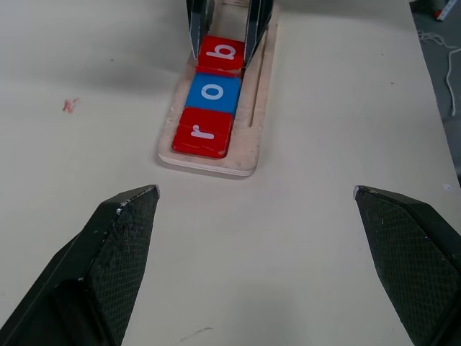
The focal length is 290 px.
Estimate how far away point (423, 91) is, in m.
0.208
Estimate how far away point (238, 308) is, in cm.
13.0
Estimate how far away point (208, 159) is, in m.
0.162
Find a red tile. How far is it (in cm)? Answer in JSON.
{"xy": [221, 54], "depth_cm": 19.3}
